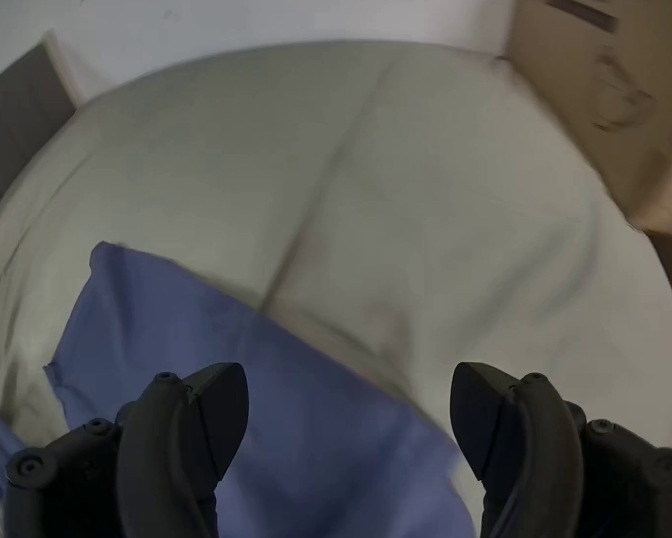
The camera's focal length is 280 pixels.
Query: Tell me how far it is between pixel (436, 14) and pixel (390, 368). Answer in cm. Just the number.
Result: 76.3
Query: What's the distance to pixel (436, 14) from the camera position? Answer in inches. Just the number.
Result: 17.8
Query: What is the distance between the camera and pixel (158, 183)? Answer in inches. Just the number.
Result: 10.2
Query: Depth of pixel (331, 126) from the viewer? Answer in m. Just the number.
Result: 0.282
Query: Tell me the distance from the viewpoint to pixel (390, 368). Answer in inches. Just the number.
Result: 6.2
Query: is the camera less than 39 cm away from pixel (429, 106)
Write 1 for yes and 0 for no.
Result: 1
